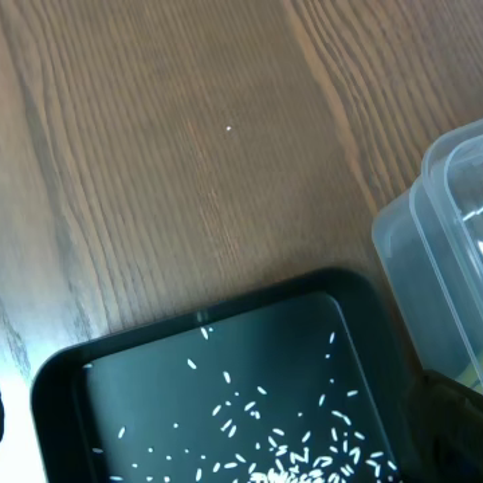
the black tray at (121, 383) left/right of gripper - left
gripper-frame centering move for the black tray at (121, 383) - left 4.6 cm, then down 11.5 cm
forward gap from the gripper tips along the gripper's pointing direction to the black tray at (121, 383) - 12.4 cm
